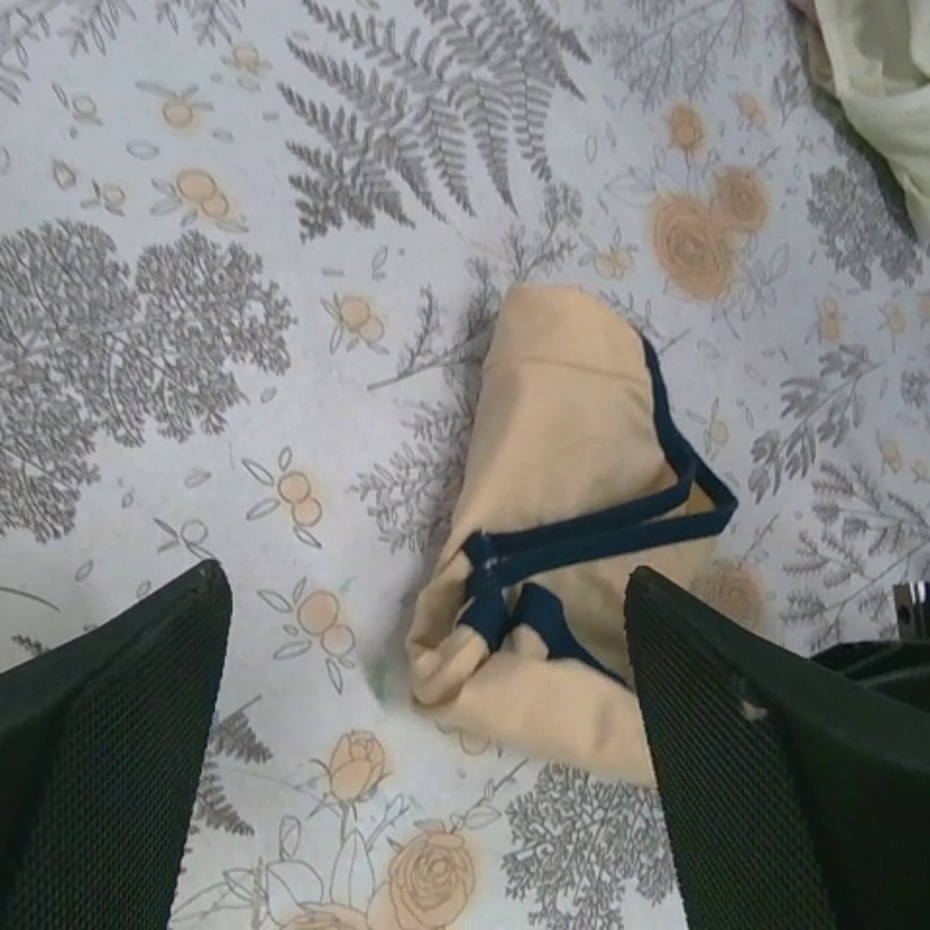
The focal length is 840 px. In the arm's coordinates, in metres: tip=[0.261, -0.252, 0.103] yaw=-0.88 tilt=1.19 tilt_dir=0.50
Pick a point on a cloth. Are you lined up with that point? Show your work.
Cloth: at (584, 464)
Spot straight below the gripper: (280, 623)
Gap right in the picture ≈ 0.084 m
Gap up in the picture ≈ 0.050 m
Picture right, in the arm's axes = (cos(yaw), sin(yaw)) = (cos(-0.88), sin(-0.88)) = (0.637, -0.771)
Picture up, in the arm's axes = (-sin(yaw), cos(yaw)) = (0.771, 0.637)
Move = gap right · picture right + gap up · picture up = 0.084 · (0.637, -0.771) + 0.050 · (0.771, 0.637) = (0.092, -0.033) m
Goal = tip + move = (0.261, -0.252) + (0.092, -0.033) = (0.353, -0.285) m
Distance to move = √(0.092² + (-0.033)²) = 0.098 m
Lined up (within 0.02 m)? 0.098 ≥ 0.02, so no
